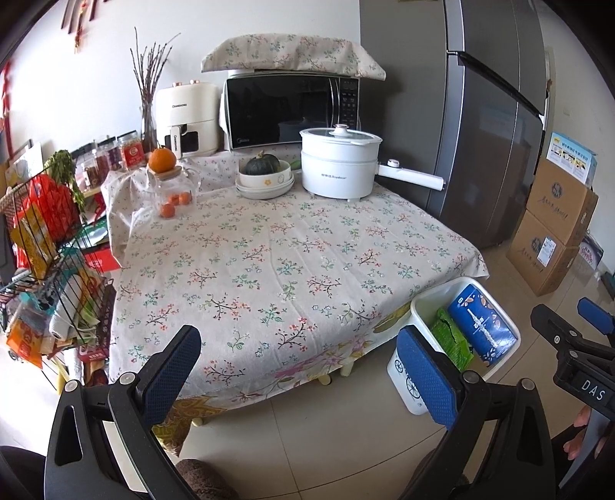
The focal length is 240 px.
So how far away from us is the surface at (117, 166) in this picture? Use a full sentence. The surface at (117, 166) is at a depth of 26.3 in.
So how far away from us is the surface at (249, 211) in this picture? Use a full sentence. The surface at (249, 211) is at a depth of 23.3 in.
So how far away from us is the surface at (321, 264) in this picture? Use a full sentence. The surface at (321, 264) is at a depth of 16.7 in.
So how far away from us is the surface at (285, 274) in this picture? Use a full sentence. The surface at (285, 274) is at a depth of 16.0 in.
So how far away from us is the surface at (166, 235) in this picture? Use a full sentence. The surface at (166, 235) is at a depth of 20.0 in.
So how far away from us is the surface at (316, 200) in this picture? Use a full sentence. The surface at (316, 200) is at a depth of 25.2 in.
